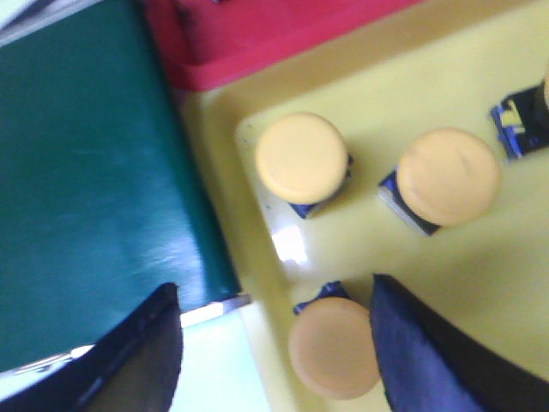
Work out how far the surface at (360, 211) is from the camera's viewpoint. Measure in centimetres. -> Approximately 24.6 centimetres
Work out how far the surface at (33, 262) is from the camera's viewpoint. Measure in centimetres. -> Approximately 19.7 centimetres
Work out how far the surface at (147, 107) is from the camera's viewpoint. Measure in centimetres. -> Approximately 19.7 centimetres
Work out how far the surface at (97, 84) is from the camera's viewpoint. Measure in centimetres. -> Approximately 20.0 centimetres
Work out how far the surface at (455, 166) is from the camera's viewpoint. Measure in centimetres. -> Approximately 16.8 centimetres
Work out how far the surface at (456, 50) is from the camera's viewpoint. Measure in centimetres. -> Approximately 24.7 centimetres
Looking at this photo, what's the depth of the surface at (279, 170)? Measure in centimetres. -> Approximately 17.7 centimetres
